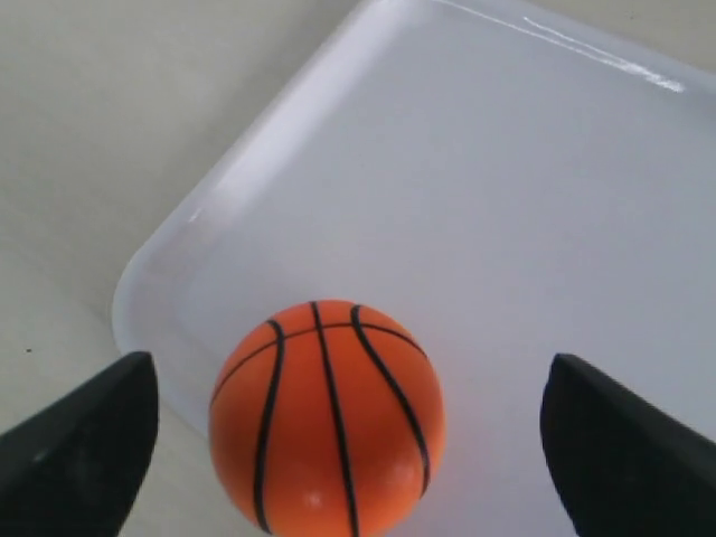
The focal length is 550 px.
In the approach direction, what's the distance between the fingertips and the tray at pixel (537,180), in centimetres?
8.2 cm

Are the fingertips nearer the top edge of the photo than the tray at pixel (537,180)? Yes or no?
No

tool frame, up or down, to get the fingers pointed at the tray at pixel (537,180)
Up

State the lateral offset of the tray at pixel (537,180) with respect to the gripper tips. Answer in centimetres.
Right by 6.3 cm

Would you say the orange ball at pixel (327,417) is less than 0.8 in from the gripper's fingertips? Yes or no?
Yes

